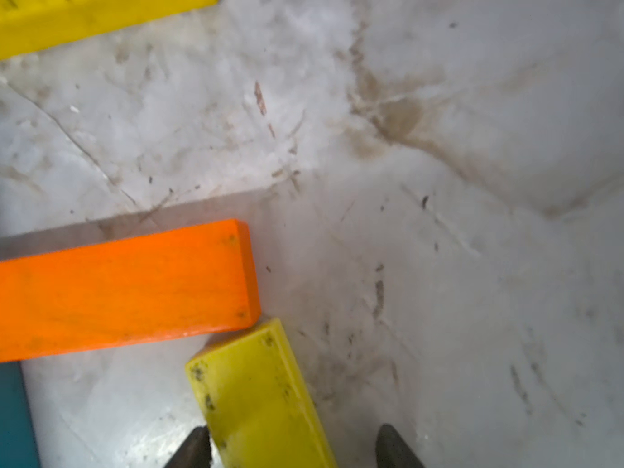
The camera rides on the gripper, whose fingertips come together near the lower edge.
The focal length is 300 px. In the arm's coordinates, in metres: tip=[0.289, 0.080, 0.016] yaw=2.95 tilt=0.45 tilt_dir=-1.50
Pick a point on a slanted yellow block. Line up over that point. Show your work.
Slanted yellow block: pixel (270, 424)
Where the gripper would land: (296, 443)
Offset right in the image ≈ -0.006 m
Offset up in the image ≈ 0.011 m
Image right, in the arm's axes = (cos(yaw), sin(yaw)) = (cos(2.95), sin(2.95)) = (-0.982, 0.190)
Image up, in the arm's axes = (-sin(yaw), cos(yaw)) = (-0.190, -0.982)
Move = offset right × image right + offset up × image up = -0.006 × (-0.982, 0.190) + 0.011 × (-0.190, -0.982) = (0.004, -0.012) m
Goal = tip + move = (0.289, 0.080) + (0.004, -0.012) = (0.293, 0.068) m
Length of the move = √(0.004² + (-0.012)²) = 0.013 m
Lined up before the move (within 0.02 m)? 0.013 < 0.02, so yes
